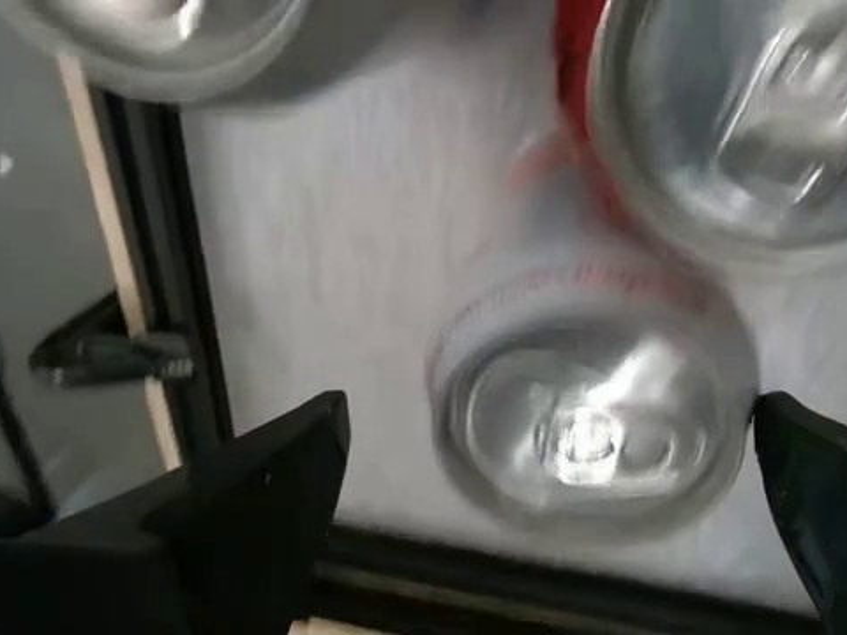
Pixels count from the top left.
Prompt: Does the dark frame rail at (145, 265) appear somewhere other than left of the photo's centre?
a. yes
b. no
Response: b

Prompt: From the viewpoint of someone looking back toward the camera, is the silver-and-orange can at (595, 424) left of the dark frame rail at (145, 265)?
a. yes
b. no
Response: a

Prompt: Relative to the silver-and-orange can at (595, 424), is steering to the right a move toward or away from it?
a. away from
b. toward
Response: b

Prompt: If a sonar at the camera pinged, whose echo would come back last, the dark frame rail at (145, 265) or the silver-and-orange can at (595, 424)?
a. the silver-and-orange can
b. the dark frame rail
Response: b

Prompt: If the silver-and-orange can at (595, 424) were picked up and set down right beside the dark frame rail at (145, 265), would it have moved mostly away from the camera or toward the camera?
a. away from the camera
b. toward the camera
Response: a

